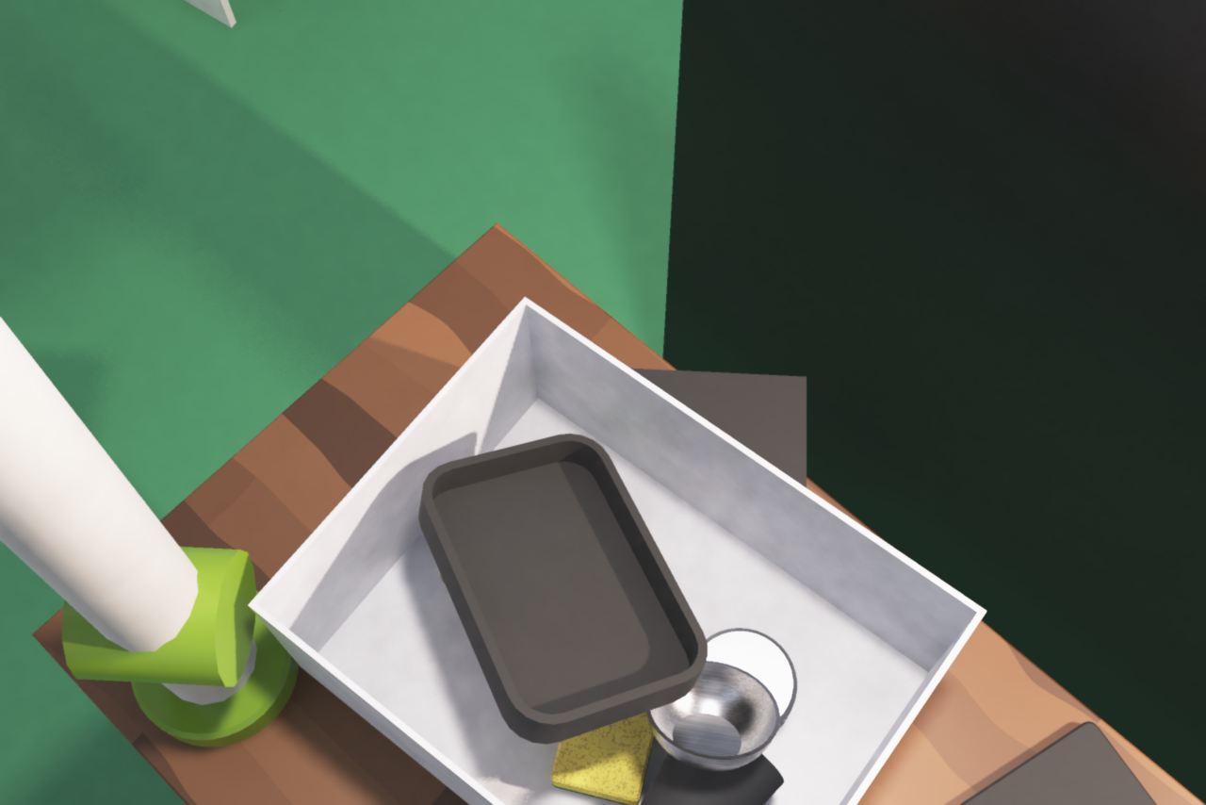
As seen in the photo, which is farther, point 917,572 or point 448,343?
point 448,343

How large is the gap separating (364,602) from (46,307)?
1386 millimetres

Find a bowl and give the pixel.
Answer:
(718, 720)

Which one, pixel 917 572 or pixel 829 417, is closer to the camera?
pixel 917 572

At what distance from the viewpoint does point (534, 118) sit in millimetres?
2410

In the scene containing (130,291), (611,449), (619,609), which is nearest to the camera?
(619,609)

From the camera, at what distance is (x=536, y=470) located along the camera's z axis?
1059 millimetres

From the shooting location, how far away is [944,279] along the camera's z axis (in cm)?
130.4

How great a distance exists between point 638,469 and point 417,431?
0.228 meters

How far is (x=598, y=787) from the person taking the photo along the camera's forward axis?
1.026 metres

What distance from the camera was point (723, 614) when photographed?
1.112 metres

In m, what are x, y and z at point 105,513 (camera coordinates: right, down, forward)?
(-0.273, 0.061, 0.763)

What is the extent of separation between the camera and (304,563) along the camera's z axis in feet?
3.201

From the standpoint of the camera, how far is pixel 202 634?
3.003 feet

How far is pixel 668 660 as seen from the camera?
38.49 inches

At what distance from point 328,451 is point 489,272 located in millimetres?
217

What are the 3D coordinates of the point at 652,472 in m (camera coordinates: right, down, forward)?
(0.041, 0.058, 1.150)

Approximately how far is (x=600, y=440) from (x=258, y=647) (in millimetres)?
322
